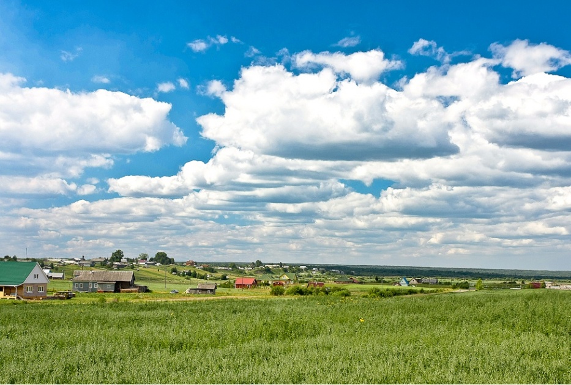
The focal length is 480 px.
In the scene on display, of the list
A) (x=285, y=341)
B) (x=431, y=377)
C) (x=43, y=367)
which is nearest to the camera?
(x=431, y=377)

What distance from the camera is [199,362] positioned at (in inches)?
603

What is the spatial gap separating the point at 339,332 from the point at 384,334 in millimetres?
2195

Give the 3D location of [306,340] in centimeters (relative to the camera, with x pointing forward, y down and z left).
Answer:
(1927, 593, -86)

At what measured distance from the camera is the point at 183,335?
21.1 metres

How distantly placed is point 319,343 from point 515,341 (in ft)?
23.0

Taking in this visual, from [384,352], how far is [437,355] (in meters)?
1.66

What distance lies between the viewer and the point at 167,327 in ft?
79.4

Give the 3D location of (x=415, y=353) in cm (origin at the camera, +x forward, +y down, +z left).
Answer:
(1541, 516, -417)

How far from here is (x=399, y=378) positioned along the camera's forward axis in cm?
1252

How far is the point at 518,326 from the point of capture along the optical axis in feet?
72.7

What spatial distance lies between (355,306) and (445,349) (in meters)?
16.6

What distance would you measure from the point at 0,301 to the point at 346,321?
5762 cm

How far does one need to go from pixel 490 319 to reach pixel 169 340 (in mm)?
16079

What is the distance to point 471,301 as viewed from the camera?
113 ft

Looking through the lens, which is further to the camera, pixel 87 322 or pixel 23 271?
pixel 23 271

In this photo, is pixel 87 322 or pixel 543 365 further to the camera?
pixel 87 322

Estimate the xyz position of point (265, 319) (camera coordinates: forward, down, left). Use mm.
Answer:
(25656, 6790, 1075)

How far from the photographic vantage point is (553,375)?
12.8 m

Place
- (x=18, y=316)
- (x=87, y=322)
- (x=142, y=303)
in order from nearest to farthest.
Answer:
(x=87, y=322) → (x=18, y=316) → (x=142, y=303)

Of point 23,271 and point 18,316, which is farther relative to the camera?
point 23,271

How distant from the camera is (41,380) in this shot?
555 inches

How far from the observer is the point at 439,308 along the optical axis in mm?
29281
